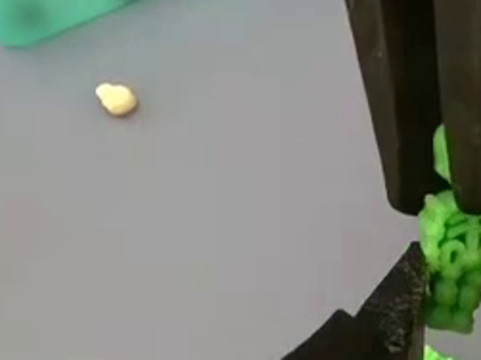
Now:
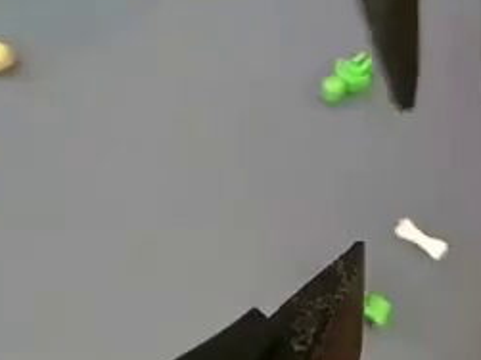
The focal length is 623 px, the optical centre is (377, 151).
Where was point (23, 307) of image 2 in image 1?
[115, 350]
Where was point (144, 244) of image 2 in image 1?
[236, 298]
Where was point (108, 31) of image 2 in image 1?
[223, 81]
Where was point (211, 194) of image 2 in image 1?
[307, 253]
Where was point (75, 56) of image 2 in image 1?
[191, 104]
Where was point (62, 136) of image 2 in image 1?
[170, 182]
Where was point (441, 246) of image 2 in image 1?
out of view
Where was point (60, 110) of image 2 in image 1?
[171, 155]
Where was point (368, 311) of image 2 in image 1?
out of view
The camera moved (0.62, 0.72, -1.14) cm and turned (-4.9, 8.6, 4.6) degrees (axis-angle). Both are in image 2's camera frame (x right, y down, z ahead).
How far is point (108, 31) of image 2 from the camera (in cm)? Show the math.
In image 1: (223, 81)
Lens distortion: small
With the camera's turn undone = (223, 81) rotated by (4.9, -8.6, -4.6) degrees = (109, 39)
Parallax in y = 39 − 31 = 8 px, too small to triangulate
Depth ≈ 36.4 cm
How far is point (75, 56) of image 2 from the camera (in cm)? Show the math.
In image 1: (191, 104)
Lens distortion: small
With the camera's turn undone = (191, 104) rotated by (4.9, -8.6, -4.6) degrees = (75, 66)
Parallax in y = 66 − 56 = 10 px
Pixels from centre = 66 − 151 = -85 px
Depth = (focal length × move down − pixels from centre × move ahead) / parallax = (623 × 0.72 − (-85) × (-1.14)) / 10 = (448.56 − 96.9) / 10 = 351.66 / 10 = 35.2 cm
